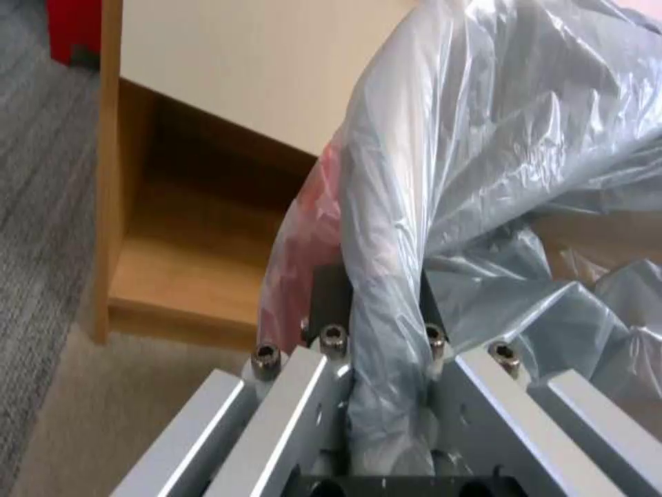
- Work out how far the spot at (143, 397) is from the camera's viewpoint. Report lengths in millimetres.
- 401 millimetres.
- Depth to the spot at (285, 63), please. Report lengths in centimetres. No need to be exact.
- 22 centimetres.
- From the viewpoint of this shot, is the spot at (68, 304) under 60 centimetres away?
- Yes.
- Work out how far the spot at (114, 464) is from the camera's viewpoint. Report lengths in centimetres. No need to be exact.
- 35 centimetres.
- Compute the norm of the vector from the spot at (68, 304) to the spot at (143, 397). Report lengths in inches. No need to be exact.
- 5 inches.
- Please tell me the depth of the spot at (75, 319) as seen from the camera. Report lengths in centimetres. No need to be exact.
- 41 centimetres.
